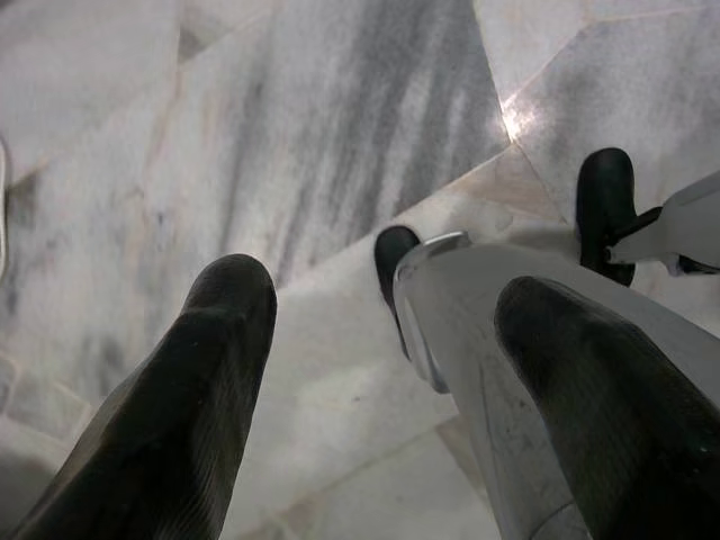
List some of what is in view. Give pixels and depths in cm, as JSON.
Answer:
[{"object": "marble floor", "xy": [281, 135], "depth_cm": 61.6}]

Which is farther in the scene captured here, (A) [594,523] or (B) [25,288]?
(B) [25,288]

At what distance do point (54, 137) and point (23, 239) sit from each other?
0.496ft

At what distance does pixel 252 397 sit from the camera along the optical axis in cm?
8.7

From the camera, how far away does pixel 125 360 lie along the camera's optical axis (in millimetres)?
666

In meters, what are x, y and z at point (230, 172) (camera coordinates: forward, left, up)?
(0.624, 0.184, 0.137)

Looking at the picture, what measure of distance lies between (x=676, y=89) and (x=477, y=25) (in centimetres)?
27.8

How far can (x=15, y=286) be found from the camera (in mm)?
652

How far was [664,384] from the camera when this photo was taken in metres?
0.06

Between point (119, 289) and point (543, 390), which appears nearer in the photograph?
point (543, 390)

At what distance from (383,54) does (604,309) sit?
1.951 ft

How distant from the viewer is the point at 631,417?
6.3cm

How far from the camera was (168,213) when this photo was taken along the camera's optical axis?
63.5cm

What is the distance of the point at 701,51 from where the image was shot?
59.3 centimetres

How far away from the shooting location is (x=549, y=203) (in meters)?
0.62

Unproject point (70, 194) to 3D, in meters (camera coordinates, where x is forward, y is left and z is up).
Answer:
(0.633, 0.412, 0.110)

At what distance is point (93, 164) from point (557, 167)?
25.05 inches

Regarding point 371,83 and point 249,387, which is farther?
point 371,83
